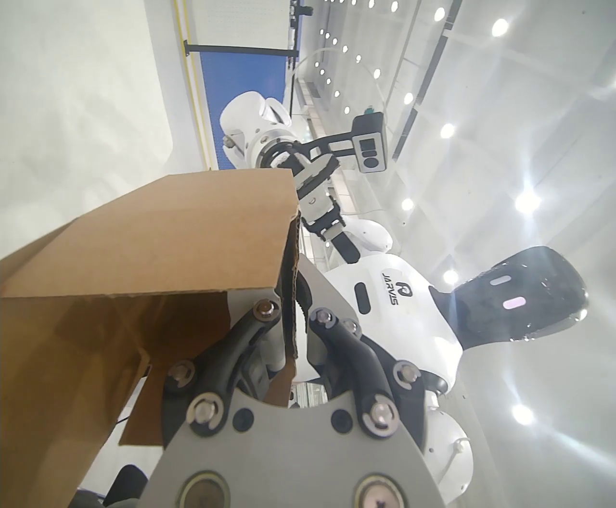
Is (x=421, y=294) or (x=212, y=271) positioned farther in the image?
(x=421, y=294)

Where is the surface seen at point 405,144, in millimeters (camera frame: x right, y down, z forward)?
(2582, -2653, 5245)

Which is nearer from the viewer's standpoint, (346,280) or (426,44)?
(346,280)

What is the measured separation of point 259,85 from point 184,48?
0.84 meters

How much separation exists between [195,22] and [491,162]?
4729 mm

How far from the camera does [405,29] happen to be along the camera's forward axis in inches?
176.20

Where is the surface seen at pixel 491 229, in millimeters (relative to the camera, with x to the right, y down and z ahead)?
(3525, -526, 3960)

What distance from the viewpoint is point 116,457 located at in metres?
1.14

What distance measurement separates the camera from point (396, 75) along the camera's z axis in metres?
4.99

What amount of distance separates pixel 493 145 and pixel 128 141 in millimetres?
5206

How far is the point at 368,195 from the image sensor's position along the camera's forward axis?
653.7 cm

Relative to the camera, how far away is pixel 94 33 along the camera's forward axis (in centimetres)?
29.1

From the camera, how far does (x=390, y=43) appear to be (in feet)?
16.11

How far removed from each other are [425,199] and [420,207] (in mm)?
205

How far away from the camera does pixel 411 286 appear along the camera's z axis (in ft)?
1.46

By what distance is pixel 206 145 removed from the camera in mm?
3116

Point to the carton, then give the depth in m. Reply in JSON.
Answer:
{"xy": [143, 250], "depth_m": 0.079}

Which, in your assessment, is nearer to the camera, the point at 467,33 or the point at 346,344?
the point at 346,344
